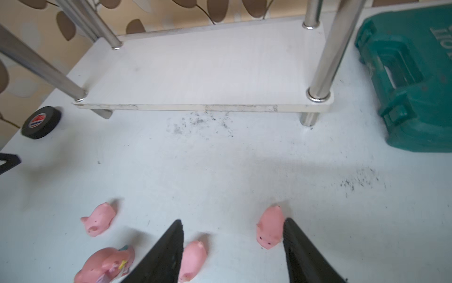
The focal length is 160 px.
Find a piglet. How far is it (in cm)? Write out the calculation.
Pixel: (96, 223)
Opposite edges: (93, 211), (106, 229)
Size in pixels = sqrt((106 - 93)**2 + (229 - 211)**2) = 22 px
Physical size ~ 3.6 cm
Distance from the camera = focal length * physical size / size in pixels = 160 * 3.6 / 22 = 26.2 cm
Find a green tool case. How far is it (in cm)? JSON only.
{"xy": [404, 40], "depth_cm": 26.4}
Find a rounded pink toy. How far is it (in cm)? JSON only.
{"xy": [270, 225], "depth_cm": 22.1}
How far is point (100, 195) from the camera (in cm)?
30.5
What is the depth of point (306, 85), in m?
0.250
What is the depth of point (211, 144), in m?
0.312
